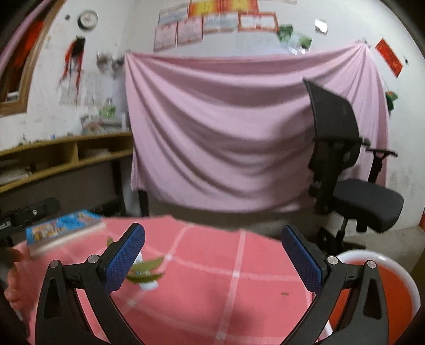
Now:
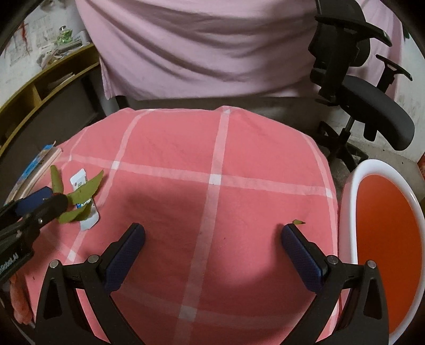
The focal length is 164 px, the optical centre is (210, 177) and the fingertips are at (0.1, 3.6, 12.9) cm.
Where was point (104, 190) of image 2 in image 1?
[159, 269]
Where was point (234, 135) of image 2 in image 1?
[248, 251]
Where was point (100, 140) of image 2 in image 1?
[153, 235]
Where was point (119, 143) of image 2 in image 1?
[171, 243]
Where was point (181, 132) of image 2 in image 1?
[215, 246]
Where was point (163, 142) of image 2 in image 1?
[203, 249]
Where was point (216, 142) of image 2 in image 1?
[237, 253]
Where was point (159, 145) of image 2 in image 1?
[200, 250]
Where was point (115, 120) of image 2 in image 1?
[164, 224]
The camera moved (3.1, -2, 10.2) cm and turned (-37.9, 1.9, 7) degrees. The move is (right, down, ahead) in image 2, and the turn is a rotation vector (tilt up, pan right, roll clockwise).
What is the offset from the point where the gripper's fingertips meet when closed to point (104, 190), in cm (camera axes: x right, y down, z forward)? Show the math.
Match in image 1: (159, 269)
Lens distortion: too large to triangulate
Depth by eye ≈ 12.9 cm
Right of the camera ≈ -10.0 cm
Down from the camera ≈ 1.3 cm
From the fingertips = (right, down, depth) - fingertips = (-10.0, 1.3, 12.9) - (0.1, 3.6, 12.9) = (-10.1, -2.3, 0.0) cm
Is that point where the fingertips would close? no
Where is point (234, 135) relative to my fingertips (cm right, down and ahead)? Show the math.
Match in image 1: (248, 251)
Lens distortion: small
Corrected for the turn = (248, 251) rotated by (37.9, -1.9, -7) degrees = (242, 133)
Parallax in x = 242 - 234 = 8 px, too small to triangulate
Depth by eye ≈ 15.4 cm
Right of the camera ≈ 2.3 cm
Down from the camera ≈ -4.1 cm
From the fingertips = (right, down, depth) - fingertips = (2.3, -4.1, 15.4) - (0.1, 3.6, 12.9) = (2.2, -7.7, 2.5) cm
Is that point where the fingertips would close? no
